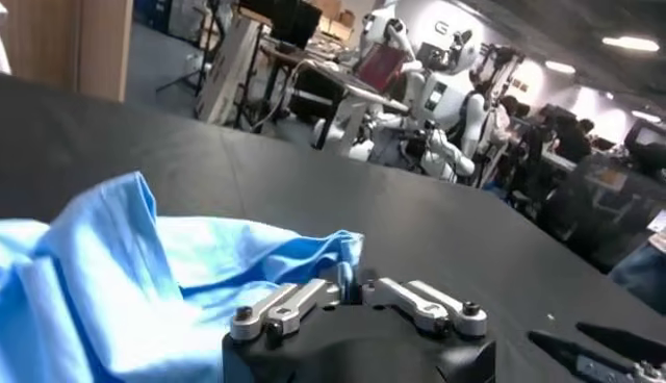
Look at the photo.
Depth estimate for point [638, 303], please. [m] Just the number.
0.57
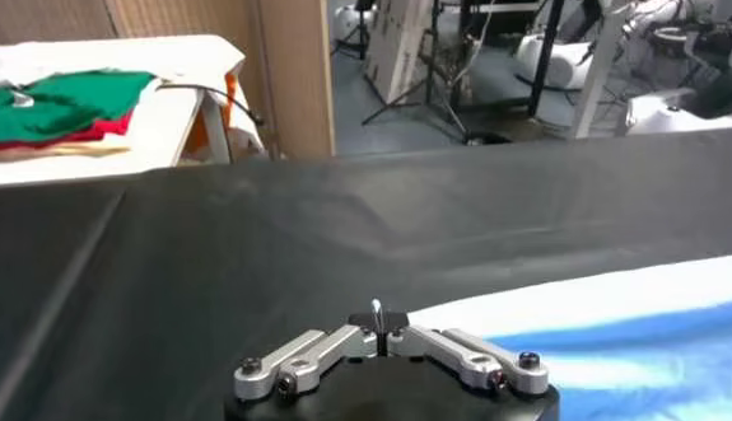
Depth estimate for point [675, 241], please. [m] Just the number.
0.36
